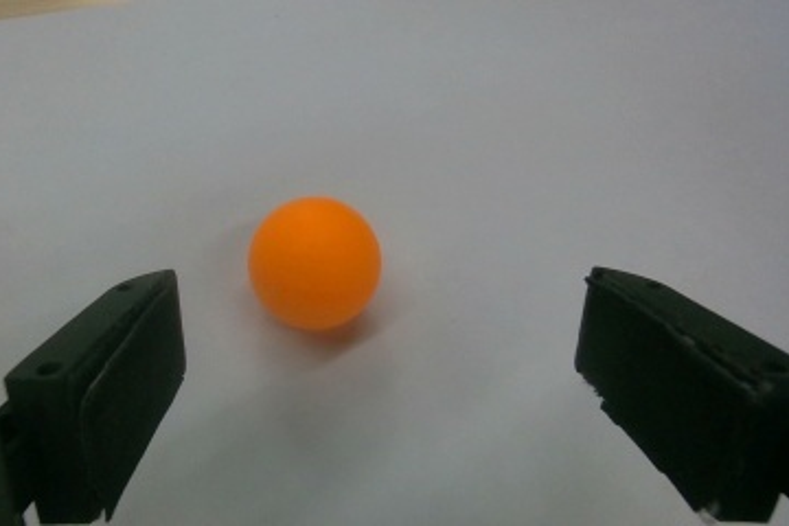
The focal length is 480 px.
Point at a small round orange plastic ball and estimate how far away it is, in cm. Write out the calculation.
Position in the image: (314, 255)
Edge pixels: (248, 264), (380, 264)
Size in pixels = 380 - 248 = 132 px
Real size ≈ 3.8 cm
Depth = focal length * real size / size in pixels = 480 * 3.8 / 132 = 13.8 cm
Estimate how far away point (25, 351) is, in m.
0.140
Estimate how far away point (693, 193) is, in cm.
21.5
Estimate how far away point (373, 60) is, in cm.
24.3
